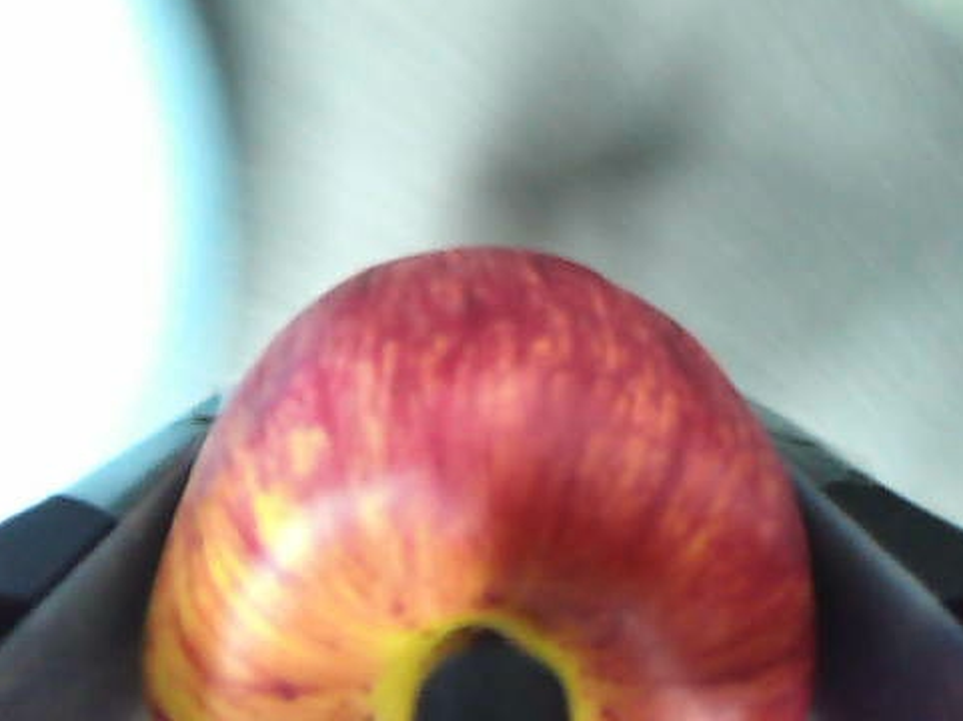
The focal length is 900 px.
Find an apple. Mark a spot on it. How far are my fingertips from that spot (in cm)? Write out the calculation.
Where the fingertips would meet: pixel (477, 411), depth ≈ 13.4 cm
Apple: pixel (483, 445), depth ≈ 6.8 cm
Forward = object depth - fingertip depth = 6.8 - 13.4 = -6.6 cm
Right of the fingertips ≈ 0.1 cm
Down from the fingertips ≈ -1.0 cm
Straight-line distance = sqrt(forward^2 + right^2 + down^2) = sqrt((-6.6)^2 + 0.1^2 + (-1.0)^2) = 6.7 cm
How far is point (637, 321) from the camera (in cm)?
8.0
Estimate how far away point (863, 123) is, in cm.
16.7
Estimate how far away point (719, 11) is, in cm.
16.8
